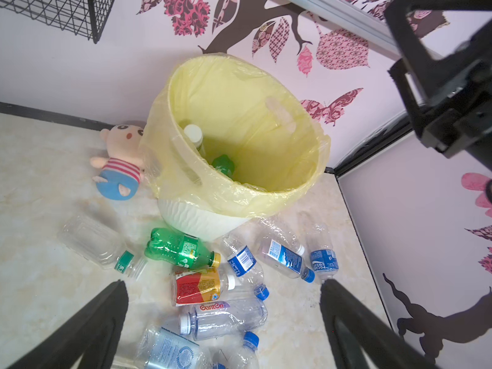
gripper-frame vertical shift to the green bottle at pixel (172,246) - 8.7 inches down
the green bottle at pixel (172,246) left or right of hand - Left
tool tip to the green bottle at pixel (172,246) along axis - 10.0 inches
